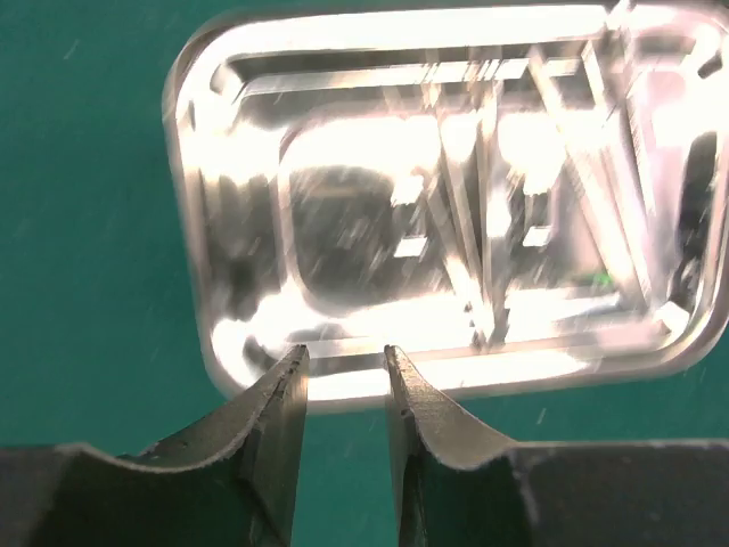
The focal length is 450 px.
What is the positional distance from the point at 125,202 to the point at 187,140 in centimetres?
3.7

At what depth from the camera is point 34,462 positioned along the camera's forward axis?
0.032 metres

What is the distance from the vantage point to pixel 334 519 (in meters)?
0.231

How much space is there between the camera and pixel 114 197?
184 millimetres

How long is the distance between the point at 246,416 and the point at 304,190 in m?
0.121

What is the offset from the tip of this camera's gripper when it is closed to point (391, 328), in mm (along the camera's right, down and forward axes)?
(17, -1, 58)

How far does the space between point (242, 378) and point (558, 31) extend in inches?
8.00

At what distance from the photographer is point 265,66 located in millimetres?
176

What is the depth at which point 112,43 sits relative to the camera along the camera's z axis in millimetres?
171

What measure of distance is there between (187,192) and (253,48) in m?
0.064

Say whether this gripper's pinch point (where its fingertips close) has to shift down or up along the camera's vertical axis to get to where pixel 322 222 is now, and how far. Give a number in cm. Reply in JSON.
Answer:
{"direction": "up", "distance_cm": 4.8}

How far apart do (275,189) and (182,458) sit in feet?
0.464

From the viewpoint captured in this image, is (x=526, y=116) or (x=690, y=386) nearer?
(x=526, y=116)

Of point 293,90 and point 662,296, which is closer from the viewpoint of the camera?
point 293,90

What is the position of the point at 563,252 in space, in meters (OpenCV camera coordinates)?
(0.088, -0.011, 0.203)

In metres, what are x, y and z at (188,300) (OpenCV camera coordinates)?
(-0.082, 0.010, 0.197)

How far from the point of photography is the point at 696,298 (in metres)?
0.213

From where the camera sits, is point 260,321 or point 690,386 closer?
point 260,321

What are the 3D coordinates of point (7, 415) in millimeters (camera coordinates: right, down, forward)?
(-170, 64, 204)

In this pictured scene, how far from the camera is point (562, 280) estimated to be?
0.678 feet

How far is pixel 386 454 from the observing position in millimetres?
224

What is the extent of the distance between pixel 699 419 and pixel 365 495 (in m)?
0.182

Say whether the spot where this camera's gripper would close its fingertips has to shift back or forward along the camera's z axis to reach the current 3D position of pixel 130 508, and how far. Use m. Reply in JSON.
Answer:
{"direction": "back", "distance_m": 0.108}

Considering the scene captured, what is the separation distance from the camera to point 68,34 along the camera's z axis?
16.9cm

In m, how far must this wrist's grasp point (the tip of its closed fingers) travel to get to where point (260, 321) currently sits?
0.068
